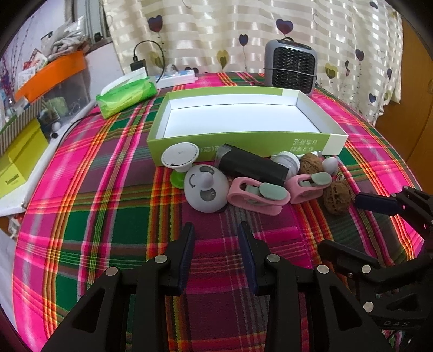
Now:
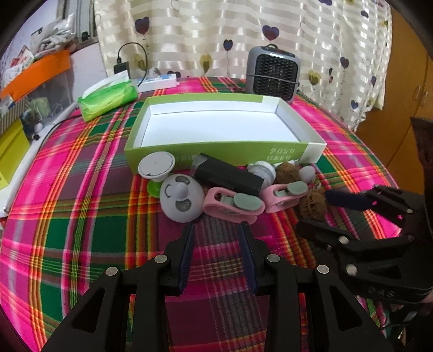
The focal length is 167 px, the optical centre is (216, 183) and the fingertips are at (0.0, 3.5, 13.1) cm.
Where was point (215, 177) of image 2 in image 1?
[239, 167]
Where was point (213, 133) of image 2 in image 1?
[235, 125]
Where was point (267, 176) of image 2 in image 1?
[292, 166]
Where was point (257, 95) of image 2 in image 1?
[277, 88]
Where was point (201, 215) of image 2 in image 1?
[226, 205]
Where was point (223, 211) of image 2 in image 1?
[248, 201]
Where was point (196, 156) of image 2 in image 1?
[220, 147]
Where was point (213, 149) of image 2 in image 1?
[237, 140]
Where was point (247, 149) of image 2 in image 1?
[270, 139]
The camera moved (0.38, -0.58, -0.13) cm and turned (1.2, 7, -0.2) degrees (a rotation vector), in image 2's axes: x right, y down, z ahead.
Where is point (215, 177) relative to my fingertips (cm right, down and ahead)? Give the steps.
Same point in image 1: (239, 167)
Lens distortion: small
With the camera's turn undone = (239, 167) rotated by (-1.2, -7, 0.2) degrees = (218, 171)
Shift in y = 171 - 177 = -6 px, too small to triangulate
Depth by eye: about 14.4 cm
Right of the camera = (x - centre x) * depth / focal length = (215 - 216) * 14.4 / 167 = -0.1 cm
Down from the camera = (y - centre y) * depth / focal length = (177 - 183) * 14.4 / 167 = -0.5 cm
From the fingertips = (right, down, depth) - fingertips = (-0.1, -0.5, 14.4) - (0.0, 3.5, 13.1) = (-0.1, -4.0, 1.3) cm
Would the fingertips close on that exact spot? no
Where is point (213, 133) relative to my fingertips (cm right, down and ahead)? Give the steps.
Same point in image 1: (235, 125)
Lens distortion: small
With the camera's turn undone = (235, 125) rotated by (-1.2, -7, 0.2) degrees = (215, 129)
Shift in y = 129 - 133 = -4 px, too small to triangulate
Depth by eye: about 22.7 cm
Right of the camera: about -0.4 cm
Down from the camera: about -7.1 cm
From the fingertips = (right, down, depth) - fingertips = (-0.4, -7.1, 22.7) - (0.0, 3.5, 13.1) = (-0.4, -10.6, 9.6) cm
Would the fingertips close on that exact spot? no
